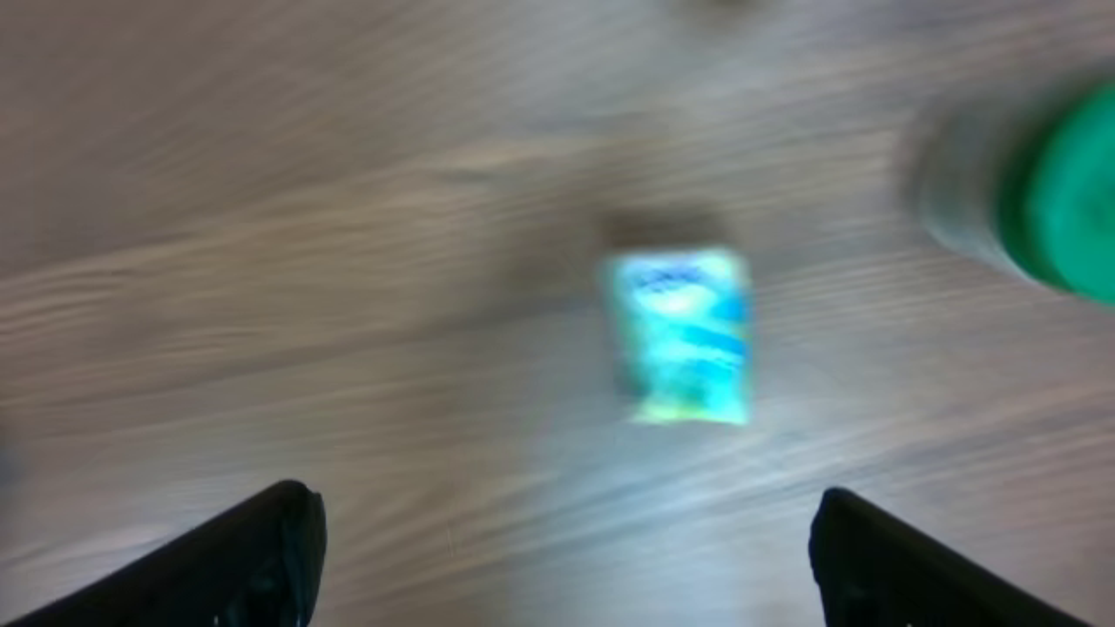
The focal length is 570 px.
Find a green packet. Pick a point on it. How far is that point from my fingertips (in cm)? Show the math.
Where the fingertips would meet: pixel (553, 515), depth ~ 9.5 cm
Green packet: pixel (675, 288), depth ~ 22.3 cm
Ahead = object depth - fingertip depth = 22.3 - 9.5 = 12.8 cm
Right of the fingertips ~ 4.6 cm
Down from the fingertips ~ -4.4 cm
Straight-line distance = sqrt(ahead**2 + right**2 + down**2) = sqrt(12.8**2 + 4.6**2 + (-4.4)**2) = 14.3 cm
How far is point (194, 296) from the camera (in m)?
0.28
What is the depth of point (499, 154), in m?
0.24
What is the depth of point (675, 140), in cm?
23.3
